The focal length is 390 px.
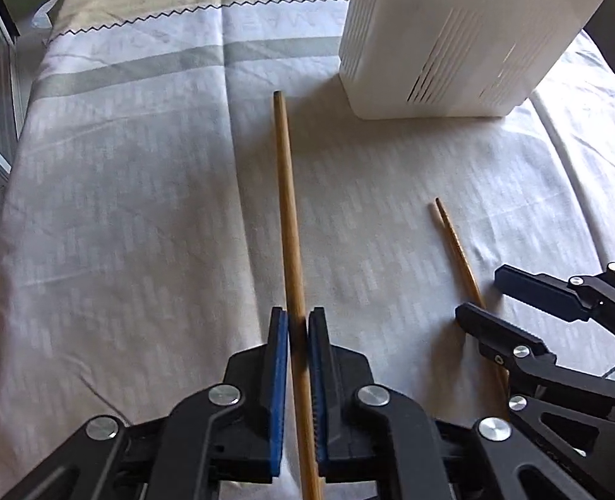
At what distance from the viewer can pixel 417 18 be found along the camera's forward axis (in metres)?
0.155

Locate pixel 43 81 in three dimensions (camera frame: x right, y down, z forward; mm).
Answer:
(-193, -120, 216)

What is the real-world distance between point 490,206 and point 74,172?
0.843 ft

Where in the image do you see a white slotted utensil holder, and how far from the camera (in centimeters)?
(463, 26), 16.2 centimeters

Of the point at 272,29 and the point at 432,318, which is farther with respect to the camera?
the point at 272,29

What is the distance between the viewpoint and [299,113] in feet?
0.757

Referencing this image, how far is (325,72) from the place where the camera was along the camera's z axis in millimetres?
246

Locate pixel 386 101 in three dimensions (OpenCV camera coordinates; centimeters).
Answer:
(4.8, -8.8, 21.7)

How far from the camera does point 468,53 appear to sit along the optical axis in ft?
0.596

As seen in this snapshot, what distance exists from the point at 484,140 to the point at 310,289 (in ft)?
0.529

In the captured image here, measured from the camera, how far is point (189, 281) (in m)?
0.187

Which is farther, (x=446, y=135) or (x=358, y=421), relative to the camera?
(x=446, y=135)

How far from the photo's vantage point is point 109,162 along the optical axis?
203 millimetres

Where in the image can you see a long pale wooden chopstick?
(288, 216)

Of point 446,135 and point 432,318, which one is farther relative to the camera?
point 446,135

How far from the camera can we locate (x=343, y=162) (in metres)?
0.222

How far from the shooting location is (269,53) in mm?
247

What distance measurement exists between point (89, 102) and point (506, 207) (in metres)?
0.283

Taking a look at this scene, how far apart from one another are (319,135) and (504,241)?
13.2 cm
